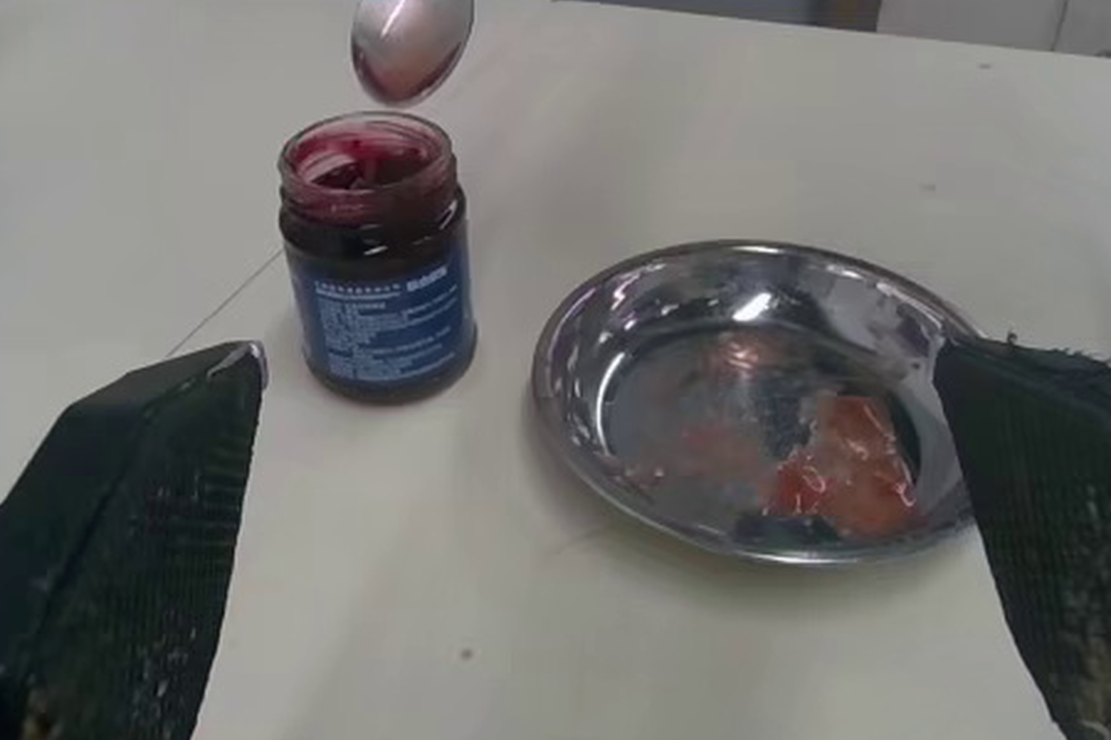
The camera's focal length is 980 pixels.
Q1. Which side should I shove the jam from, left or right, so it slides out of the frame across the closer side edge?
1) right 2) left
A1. 1

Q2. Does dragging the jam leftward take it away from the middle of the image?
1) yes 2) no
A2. 1

